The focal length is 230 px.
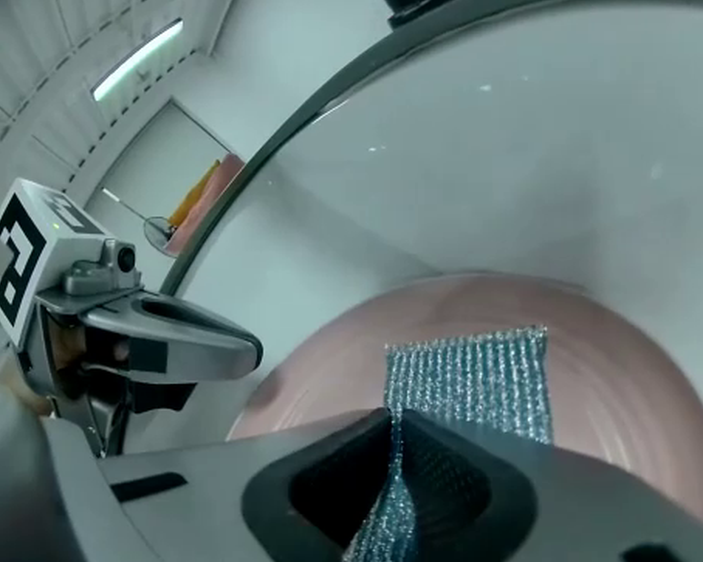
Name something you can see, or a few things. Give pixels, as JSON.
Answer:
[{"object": "plate", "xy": [626, 387]}, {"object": "silver mesh scrubber", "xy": [471, 381]}]

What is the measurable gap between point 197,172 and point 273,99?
1.718m

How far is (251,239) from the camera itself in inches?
9.27

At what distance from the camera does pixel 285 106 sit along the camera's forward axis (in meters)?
3.589

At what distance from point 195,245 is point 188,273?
0.095 feet

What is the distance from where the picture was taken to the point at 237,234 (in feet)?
0.776

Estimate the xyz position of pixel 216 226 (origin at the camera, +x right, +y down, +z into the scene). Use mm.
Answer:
(-140, -56, 231)

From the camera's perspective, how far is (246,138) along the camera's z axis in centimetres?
364.4

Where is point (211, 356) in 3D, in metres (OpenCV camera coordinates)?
(-0.078, 0.040, 0.120)

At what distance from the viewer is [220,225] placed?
0.233m

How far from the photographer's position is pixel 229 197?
0.228 m

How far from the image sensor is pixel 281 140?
0.619 ft

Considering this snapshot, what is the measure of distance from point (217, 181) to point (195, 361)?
1.115m

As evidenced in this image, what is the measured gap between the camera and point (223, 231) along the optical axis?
0.234 meters
